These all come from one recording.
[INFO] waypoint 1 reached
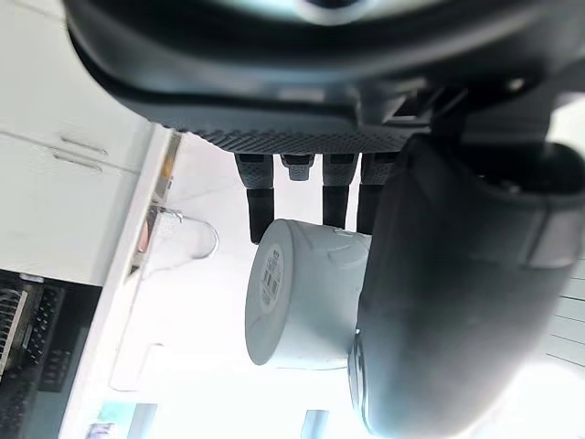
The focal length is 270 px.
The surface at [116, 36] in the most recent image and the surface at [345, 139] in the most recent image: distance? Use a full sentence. The surface at [116, 36] in the most recent image and the surface at [345, 139] in the most recent image are 50 millimeters apart.
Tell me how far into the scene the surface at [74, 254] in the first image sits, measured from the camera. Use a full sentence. The distance from the camera to the surface at [74, 254] in the first image is 900 millimeters.
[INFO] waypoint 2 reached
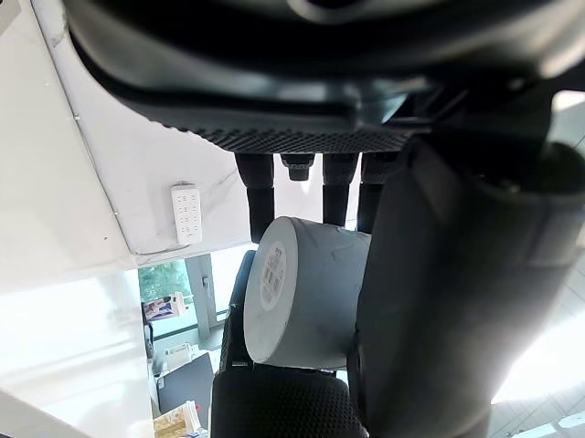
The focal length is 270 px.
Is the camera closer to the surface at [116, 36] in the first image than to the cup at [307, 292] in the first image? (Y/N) Y
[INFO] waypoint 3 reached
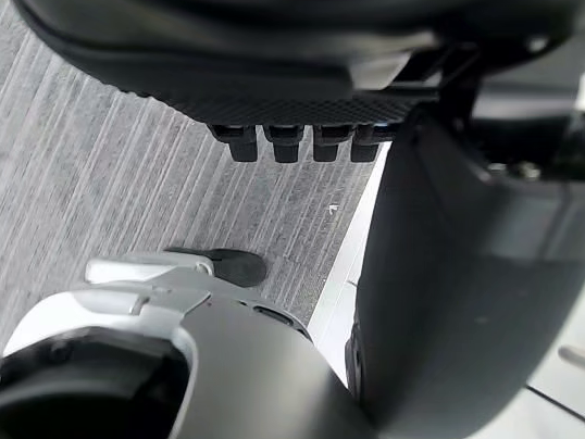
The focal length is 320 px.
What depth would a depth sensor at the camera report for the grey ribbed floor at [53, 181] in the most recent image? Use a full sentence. Along the camera's viewing axis, the grey ribbed floor at [53, 181] in the most recent image is 557 millimeters out.
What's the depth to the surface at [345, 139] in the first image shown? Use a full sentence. The distance between the lens and the surface at [345, 139] in the first image shown is 71 millimeters.
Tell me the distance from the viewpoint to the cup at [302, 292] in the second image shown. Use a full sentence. From where the picture was taken, the cup at [302, 292] in the second image shown is about 83 millimeters away.
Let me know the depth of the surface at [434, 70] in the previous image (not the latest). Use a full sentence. Seen from the camera, the surface at [434, 70] in the previous image (not the latest) lies at a depth of 45 millimeters.
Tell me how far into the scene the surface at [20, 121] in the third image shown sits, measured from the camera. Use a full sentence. The camera is separated from the surface at [20, 121] in the third image shown by 545 millimeters.
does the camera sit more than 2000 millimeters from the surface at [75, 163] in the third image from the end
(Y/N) N
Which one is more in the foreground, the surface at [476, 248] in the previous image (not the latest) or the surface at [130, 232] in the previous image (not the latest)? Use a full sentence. From the camera's viewpoint, the closer of the surface at [476, 248] in the previous image (not the latest) and the surface at [130, 232] in the previous image (not the latest) is the surface at [476, 248] in the previous image (not the latest).
